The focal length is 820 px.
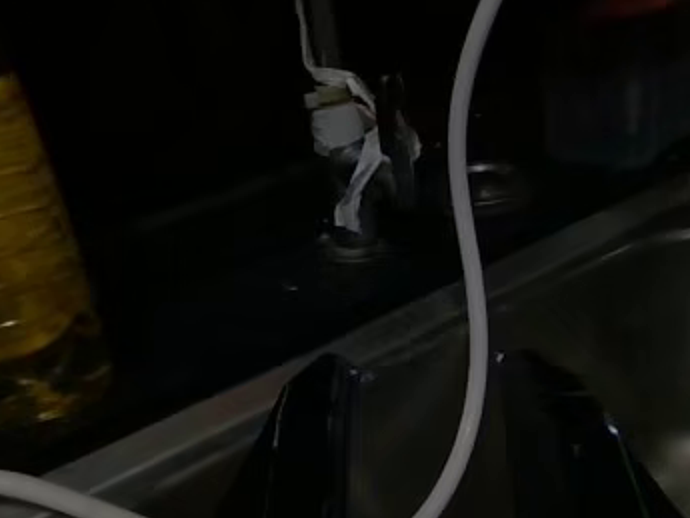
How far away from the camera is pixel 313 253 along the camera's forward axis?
0.523m

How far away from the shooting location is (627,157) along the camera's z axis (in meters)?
0.579

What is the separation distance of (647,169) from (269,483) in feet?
1.821

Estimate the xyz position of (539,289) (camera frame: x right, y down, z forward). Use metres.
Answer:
(0.123, 0.018, 0.513)

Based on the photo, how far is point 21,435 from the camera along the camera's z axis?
0.404 meters

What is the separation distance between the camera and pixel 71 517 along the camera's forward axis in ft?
1.257

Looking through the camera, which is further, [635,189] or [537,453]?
[635,189]

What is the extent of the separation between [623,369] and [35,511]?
38.7 centimetres

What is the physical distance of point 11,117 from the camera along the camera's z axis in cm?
37.1

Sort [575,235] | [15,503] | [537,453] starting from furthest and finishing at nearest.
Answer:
[575,235]
[15,503]
[537,453]

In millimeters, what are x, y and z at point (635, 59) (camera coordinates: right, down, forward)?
(198, -137, 550)

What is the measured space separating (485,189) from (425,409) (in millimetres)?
163

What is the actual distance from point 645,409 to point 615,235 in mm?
131

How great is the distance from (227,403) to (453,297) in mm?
152

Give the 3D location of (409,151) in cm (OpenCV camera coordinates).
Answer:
(3.5, -5.9, 44.2)

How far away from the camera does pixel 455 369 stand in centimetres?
48.7

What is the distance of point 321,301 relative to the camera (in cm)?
48.2

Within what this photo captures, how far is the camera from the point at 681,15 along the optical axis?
561 mm

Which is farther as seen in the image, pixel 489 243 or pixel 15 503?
pixel 489 243

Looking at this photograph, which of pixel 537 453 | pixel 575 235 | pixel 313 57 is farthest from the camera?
pixel 575 235

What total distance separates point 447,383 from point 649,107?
0.252 m

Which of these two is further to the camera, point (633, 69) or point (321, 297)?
point (633, 69)

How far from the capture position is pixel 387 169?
44.3 centimetres
